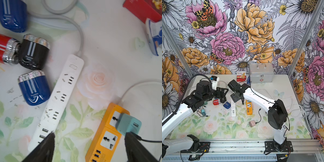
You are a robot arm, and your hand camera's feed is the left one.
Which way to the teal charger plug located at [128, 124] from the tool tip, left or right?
Right, judging by the image.

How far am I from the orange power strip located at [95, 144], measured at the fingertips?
Approximately 15.3cm.

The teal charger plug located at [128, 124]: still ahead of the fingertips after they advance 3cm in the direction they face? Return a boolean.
True

